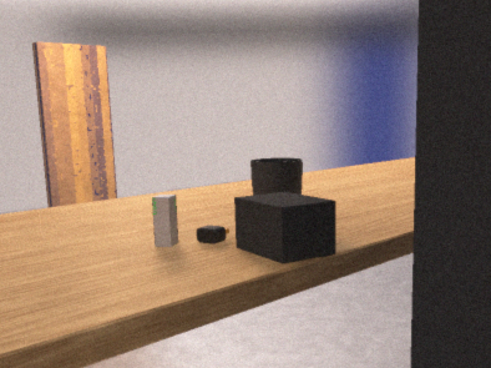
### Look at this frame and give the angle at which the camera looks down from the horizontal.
7 degrees

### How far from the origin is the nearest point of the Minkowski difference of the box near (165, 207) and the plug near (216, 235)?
2 centimeters

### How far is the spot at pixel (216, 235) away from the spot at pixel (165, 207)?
7 centimeters

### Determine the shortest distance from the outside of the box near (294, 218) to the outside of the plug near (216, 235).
3 centimeters

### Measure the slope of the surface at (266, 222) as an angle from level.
90 degrees

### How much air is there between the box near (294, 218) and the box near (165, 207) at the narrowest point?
8 centimeters

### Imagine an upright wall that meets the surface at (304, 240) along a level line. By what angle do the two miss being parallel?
0 degrees

